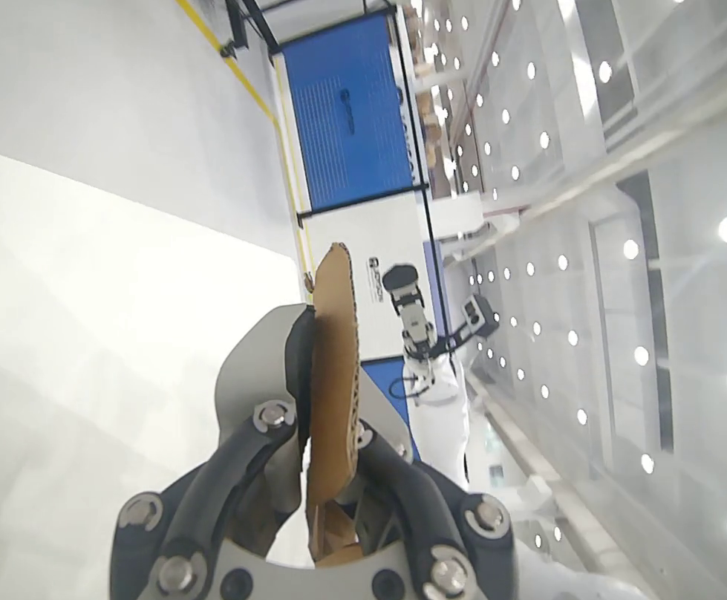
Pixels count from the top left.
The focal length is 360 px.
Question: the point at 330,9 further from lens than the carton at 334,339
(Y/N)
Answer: Y.

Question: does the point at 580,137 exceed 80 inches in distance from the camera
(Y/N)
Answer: Y.

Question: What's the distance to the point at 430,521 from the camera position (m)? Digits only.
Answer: 0.065

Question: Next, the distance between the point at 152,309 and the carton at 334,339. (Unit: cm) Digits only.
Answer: 27.7

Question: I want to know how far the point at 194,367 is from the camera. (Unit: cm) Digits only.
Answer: 36.6

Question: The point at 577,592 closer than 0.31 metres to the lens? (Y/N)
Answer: N.

